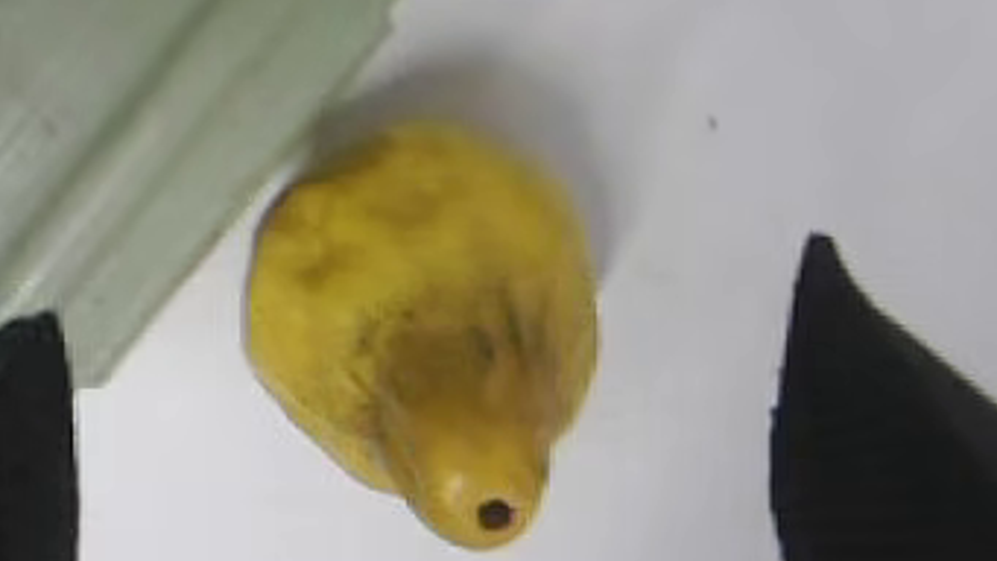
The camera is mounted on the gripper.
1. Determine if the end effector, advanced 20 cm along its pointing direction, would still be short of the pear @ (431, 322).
no
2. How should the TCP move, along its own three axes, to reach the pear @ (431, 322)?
right: 0.2 cm, down: 6.2 cm and forward: 10.7 cm
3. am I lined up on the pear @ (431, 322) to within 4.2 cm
no
